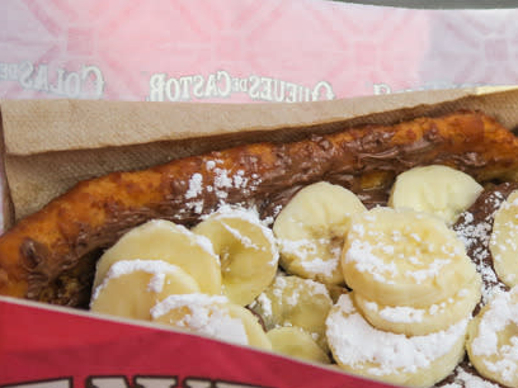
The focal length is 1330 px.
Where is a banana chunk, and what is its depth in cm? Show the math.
Position in the image: (392, 349)
Edge pixels: (326, 334), (458, 363)
Apparent size = sqrt((458 - 326)^2 + (363 - 334)^2) = 135 px
Real size ≈ 3.0 cm
Distance = focal length * real size / apparent size = 1330 * 3.0 / 135 = 29.6 cm
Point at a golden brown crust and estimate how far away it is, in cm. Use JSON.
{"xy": [475, 145], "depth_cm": 34.3}
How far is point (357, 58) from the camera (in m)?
0.374
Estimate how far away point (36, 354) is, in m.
0.256
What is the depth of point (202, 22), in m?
0.357
